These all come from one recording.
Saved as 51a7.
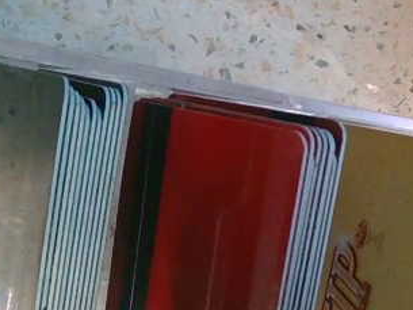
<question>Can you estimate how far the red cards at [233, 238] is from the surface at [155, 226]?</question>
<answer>I get 2.1 centimeters.</answer>
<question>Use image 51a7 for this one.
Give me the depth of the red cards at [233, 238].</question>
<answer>Its depth is about 8.8 centimeters.</answer>
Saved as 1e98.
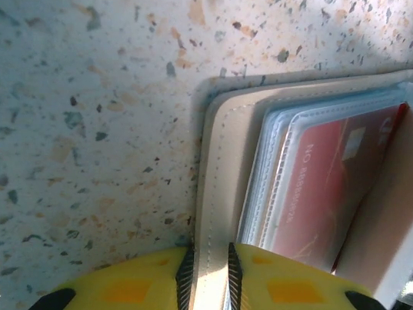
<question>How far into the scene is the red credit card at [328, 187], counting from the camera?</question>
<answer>The red credit card at [328, 187] sits about 9.6 centimeters away.</answer>
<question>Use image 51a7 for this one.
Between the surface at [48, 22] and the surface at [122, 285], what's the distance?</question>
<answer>My estimate is 7.0 centimeters.</answer>
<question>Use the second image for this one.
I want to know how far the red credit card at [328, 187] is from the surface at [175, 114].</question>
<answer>About 5.9 centimeters apart.</answer>
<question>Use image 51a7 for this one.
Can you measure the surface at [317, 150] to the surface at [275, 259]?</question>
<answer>They're about 1.8 centimeters apart.</answer>
